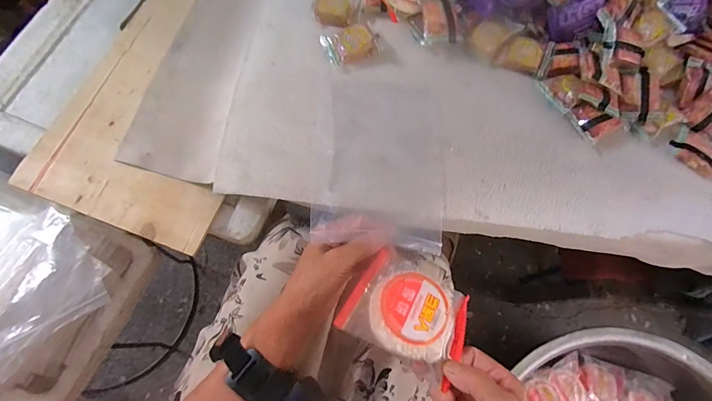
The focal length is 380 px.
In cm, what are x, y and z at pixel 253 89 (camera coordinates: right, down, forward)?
(-11.9, -13.0, 43.6)

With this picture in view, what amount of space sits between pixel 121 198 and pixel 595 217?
0.529 metres

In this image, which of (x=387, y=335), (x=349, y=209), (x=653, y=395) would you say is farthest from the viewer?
(x=653, y=395)

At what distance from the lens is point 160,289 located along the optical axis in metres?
0.779

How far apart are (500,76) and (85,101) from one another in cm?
50.4

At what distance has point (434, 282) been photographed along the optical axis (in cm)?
36.2

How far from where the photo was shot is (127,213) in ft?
1.378

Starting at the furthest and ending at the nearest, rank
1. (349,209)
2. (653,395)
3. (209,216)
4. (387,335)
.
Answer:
(653,395) → (209,216) → (349,209) → (387,335)

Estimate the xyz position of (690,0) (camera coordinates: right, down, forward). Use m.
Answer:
(0.416, -0.249, 0.466)

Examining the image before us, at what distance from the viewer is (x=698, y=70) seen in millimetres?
466

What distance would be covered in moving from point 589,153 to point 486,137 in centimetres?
12.5

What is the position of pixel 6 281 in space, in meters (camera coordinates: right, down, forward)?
(-0.369, 0.085, 0.402)

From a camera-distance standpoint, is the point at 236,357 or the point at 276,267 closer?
the point at 236,357

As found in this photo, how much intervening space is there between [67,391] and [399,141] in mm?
475

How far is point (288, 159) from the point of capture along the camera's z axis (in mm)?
405

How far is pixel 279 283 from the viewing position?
1.292 ft

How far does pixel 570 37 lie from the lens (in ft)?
1.527

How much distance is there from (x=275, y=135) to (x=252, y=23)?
16.9 centimetres

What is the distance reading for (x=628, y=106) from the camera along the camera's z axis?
45.1cm

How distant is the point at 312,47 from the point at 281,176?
17.4 centimetres

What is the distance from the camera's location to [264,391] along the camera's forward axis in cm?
34.4

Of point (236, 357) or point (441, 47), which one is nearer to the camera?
point (236, 357)
